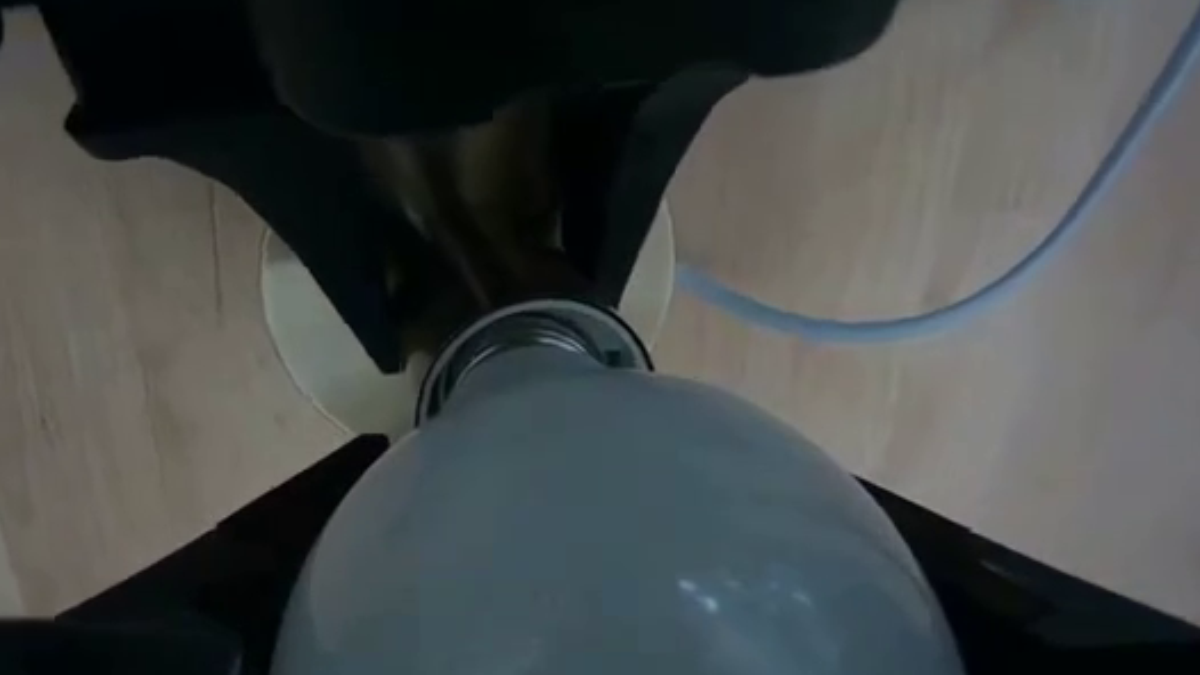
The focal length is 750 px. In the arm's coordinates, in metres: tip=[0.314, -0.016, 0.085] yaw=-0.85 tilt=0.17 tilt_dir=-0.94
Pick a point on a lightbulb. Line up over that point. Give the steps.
Lightbulb: at (607, 550)
Going straight down, the gripper lands at: (482, 282)
Error right in the image ≈ -0.010 m, ignoring height (the point only appears right of the landing spot because of the viewpoint)
Error up in the image ≈ 0.021 m, ignoring height (the point only appears below the landing spot because of the viewpoint)
Image right, in the arm's axes = (cos(yaw), sin(yaw)) = (cos(-0.85), sin(-0.85)) = (0.660, -0.751)
Image up, in the arm's axes = (-sin(yaw), cos(yaw)) = (0.751, 0.660)
Move = error right · image right + error up · image up = -0.010 · (0.660, -0.751) + 0.021 · (0.751, 0.660) = (0.009, 0.021) m
Goal = tip + move = (0.314, -0.016) + (0.009, 0.021) = (0.323, 0.005) m
Distance to move = √(0.009² + 0.021²) = 0.023 m
Already lined up (within 0.02 m)? 0.023 ≥ 0.02, so no
